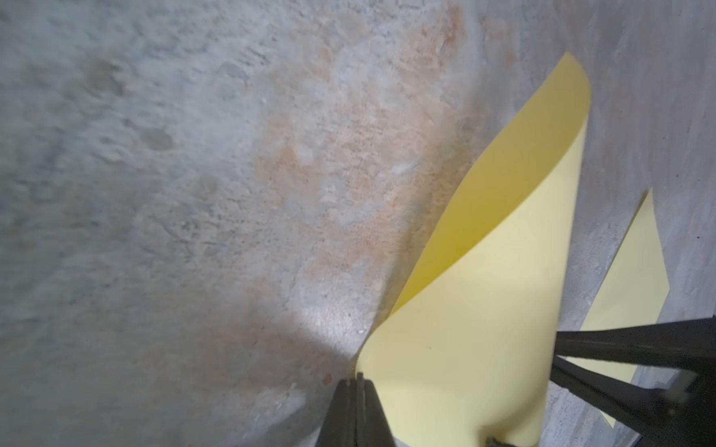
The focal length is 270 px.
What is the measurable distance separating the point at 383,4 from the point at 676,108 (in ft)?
0.938

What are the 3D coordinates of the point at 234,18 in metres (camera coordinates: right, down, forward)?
(-0.029, -0.044, 0.064)

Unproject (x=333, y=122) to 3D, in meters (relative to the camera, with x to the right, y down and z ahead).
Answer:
(-0.007, -0.027, 0.078)

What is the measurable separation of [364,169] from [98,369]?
0.260 feet

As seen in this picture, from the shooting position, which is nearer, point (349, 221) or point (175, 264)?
point (175, 264)

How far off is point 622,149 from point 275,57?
22.5 centimetres

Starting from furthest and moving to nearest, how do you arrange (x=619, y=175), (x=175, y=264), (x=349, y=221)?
(x=619, y=175) → (x=349, y=221) → (x=175, y=264)

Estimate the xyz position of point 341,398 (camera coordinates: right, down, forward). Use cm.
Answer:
(-0.5, 5.0, 8.1)

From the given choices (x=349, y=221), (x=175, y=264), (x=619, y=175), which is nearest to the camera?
(x=175, y=264)

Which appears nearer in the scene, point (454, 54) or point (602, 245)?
point (454, 54)

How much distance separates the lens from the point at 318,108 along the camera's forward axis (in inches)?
2.99

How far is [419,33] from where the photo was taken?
9.0 centimetres

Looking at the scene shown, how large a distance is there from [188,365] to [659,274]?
39.4 centimetres

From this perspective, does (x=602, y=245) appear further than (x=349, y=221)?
Yes

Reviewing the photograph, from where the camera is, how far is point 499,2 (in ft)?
0.349

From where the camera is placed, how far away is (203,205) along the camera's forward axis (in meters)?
0.065

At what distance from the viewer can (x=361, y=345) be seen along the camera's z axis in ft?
0.300

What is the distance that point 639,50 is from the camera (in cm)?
17.3

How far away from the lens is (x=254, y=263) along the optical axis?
72 millimetres

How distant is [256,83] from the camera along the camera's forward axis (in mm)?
68

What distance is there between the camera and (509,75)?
11.4cm

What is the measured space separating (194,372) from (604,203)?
23.5 centimetres

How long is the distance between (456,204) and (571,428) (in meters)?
0.233
